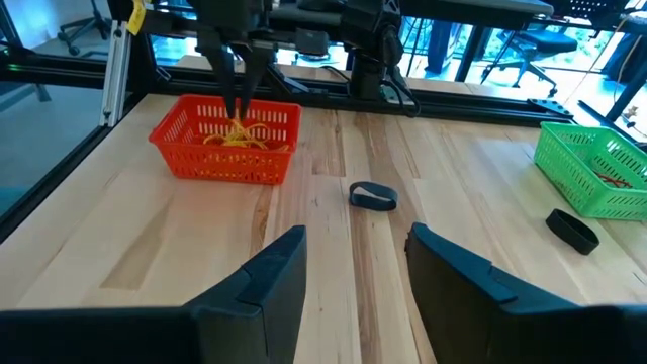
1. Is the black clamp located at (567,226) on the gripper's right or left side?
right
2. Does reaching the red basket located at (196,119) mean moving the hand left or right?
left
3. Give the along-axis distance from the fingertip plane to the red basket.
33 centimetres
